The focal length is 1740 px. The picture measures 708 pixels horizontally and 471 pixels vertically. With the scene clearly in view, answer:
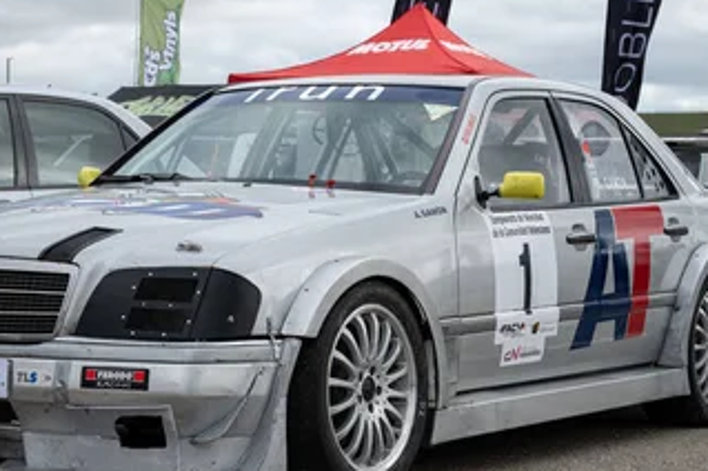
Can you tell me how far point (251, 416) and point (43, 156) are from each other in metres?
3.82

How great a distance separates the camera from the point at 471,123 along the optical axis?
21.8 feet

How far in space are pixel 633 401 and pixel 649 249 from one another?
2.17 ft

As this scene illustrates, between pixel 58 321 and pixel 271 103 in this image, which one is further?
pixel 271 103

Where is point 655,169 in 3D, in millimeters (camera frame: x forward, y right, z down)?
(7890, 1357, -295)

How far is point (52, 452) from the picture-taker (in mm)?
5323

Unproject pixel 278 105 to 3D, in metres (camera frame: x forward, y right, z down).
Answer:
(6.97, -0.30, -0.52)

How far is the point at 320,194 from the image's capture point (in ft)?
20.5

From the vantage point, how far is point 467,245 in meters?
6.27

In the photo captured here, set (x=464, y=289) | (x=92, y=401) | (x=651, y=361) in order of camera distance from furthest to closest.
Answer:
(x=651, y=361) > (x=464, y=289) > (x=92, y=401)

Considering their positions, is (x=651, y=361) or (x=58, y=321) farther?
(x=651, y=361)

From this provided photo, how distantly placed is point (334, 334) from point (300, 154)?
131 centimetres

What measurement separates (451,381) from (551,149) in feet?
4.74

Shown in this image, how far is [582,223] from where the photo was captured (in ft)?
23.0

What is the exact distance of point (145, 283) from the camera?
5297 millimetres

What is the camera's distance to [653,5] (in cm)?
2319

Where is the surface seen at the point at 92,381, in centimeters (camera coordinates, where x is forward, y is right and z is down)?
(516, -78, 43)

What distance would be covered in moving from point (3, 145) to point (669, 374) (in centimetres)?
348

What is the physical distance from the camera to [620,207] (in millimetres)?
7352

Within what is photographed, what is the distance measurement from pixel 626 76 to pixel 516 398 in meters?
16.9

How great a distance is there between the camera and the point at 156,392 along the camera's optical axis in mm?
5123

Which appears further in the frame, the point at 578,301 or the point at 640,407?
the point at 640,407

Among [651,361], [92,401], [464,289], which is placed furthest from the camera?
[651,361]
